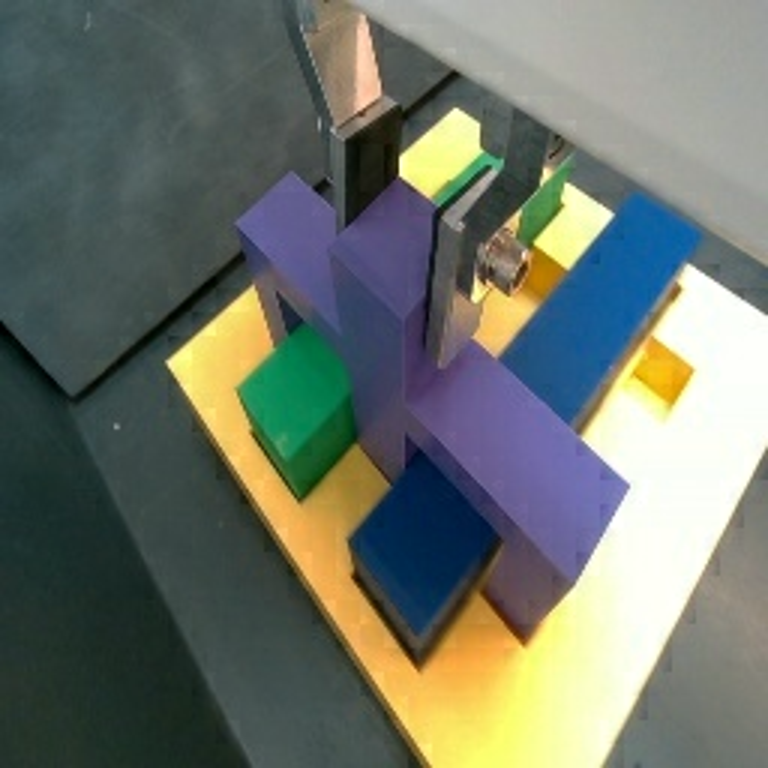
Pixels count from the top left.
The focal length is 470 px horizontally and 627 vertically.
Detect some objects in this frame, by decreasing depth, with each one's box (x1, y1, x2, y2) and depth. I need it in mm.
1. yellow board: [399, 108, 483, 198]; 308 mm
2. green block: [516, 156, 573, 246]; 254 mm
3. yellow board: [168, 267, 768, 768]; 212 mm
4. blue block: [501, 195, 702, 426]; 203 mm
5. green block: [237, 324, 357, 498]; 197 mm
6. blue block: [348, 453, 498, 660]; 166 mm

